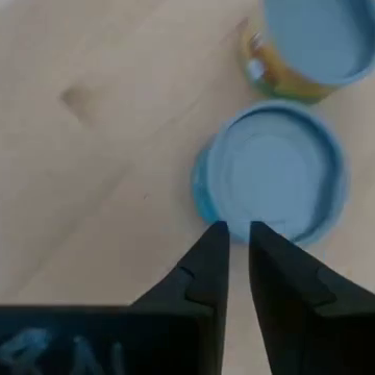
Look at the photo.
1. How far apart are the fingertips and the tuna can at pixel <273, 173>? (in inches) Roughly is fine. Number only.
2
